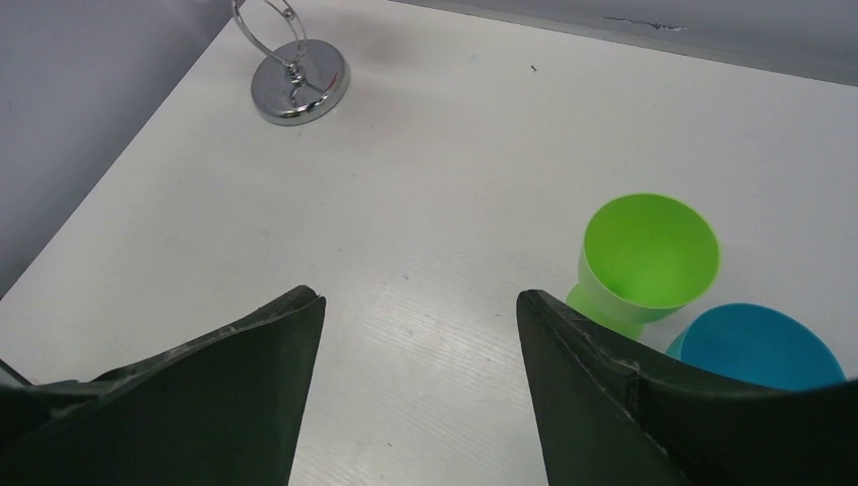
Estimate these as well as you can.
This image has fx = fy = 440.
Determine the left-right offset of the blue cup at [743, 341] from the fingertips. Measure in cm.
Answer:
21.6 centimeters right
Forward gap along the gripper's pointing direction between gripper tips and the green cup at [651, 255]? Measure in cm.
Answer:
about 12.2 centimeters
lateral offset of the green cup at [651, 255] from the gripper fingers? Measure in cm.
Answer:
17.4 centimeters right
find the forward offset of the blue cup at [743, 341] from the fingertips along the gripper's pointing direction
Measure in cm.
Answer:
about 5.4 centimeters
